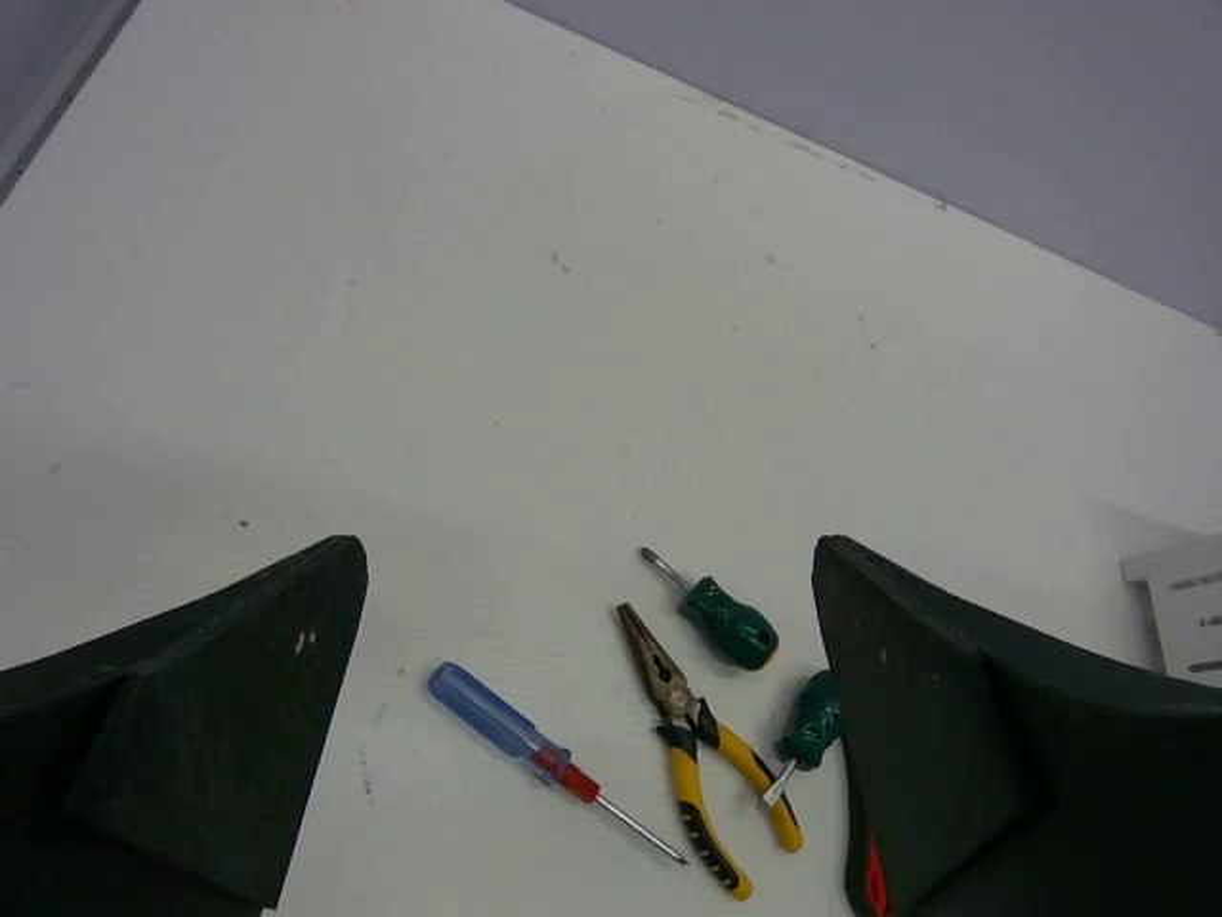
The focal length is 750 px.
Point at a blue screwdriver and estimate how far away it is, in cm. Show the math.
Pixel: (472, 702)
Edge pixels: (434, 671), (680, 864)
Span in the image = √((680 - 434)² + (864 - 671)²) = 313 px
Physical span ≈ 16.4 cm
Depth = focal length × physical span / span in the image = 750 × 16.4 / 313 = 39.3 cm
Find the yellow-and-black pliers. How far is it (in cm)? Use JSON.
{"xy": [690, 721], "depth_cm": 41.0}
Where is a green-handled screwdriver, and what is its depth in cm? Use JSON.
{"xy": [816, 726], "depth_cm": 41.8}
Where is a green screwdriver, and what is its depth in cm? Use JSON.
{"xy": [736, 629], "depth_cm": 42.2}
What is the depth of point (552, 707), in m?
0.40
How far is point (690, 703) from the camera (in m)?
0.41
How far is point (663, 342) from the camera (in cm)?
51.7
